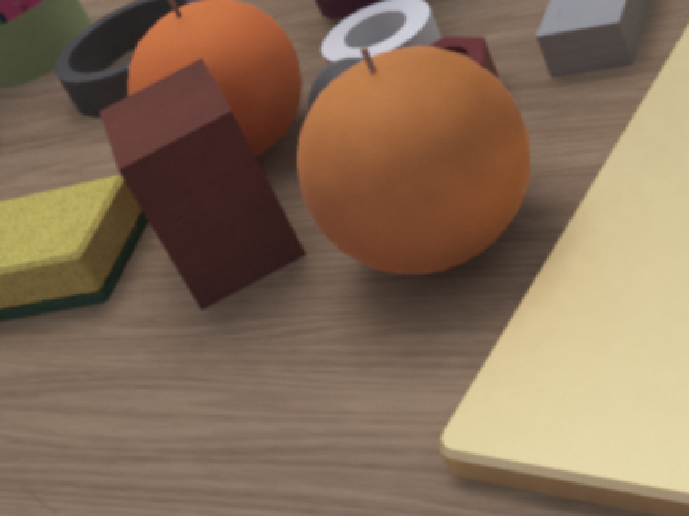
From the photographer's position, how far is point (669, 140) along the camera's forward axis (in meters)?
0.465

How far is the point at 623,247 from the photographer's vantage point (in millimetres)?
429

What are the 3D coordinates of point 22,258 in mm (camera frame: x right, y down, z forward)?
(-137, 0, 552)

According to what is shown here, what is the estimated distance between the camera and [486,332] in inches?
17.40

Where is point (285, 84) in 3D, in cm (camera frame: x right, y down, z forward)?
(-2.6, -7.7, 56.9)

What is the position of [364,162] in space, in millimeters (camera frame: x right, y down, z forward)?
(7, -32, 432)

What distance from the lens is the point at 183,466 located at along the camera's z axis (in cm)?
45.0

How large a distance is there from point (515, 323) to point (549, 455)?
60 millimetres

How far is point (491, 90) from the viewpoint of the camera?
17.56 inches

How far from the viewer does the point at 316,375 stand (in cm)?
46.0

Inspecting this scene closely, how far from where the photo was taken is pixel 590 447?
1.208 ft

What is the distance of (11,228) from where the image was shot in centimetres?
57.8

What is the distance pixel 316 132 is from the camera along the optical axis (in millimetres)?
448
